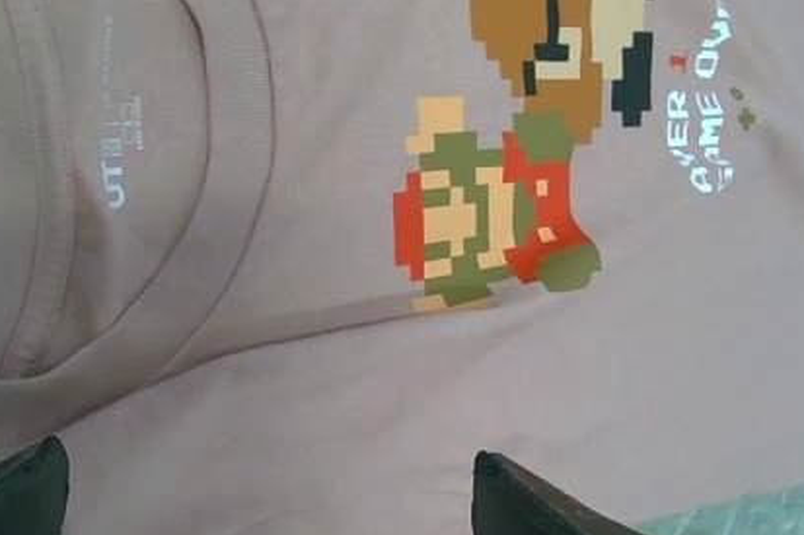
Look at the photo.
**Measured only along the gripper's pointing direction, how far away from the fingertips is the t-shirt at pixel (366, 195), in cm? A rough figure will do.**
About 15 centimeters along the axis.

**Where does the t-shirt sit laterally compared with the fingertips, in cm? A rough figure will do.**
About 3 centimeters to the right, I think.

